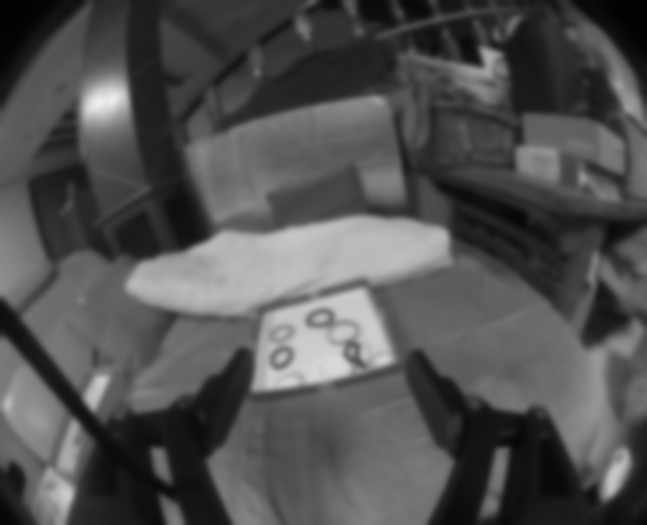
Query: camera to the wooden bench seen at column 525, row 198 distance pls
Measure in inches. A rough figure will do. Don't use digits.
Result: Fifteen inches.
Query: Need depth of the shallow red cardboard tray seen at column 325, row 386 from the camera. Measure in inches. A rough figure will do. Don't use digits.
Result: Fifteen inches.
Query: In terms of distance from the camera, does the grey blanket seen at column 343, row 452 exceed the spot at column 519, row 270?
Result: No.
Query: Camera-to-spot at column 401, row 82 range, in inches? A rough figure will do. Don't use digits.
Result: Twenty-three inches.
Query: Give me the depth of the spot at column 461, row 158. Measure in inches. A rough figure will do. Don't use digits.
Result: Twenty-four inches.
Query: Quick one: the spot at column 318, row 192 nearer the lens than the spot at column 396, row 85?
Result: No.
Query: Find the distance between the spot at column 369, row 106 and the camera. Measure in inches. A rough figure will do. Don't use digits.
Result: Thirty-three inches.
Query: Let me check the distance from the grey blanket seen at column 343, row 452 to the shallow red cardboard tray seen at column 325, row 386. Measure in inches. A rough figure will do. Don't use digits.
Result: Four inches.
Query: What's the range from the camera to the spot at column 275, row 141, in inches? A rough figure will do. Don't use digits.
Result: Thirty-seven inches.
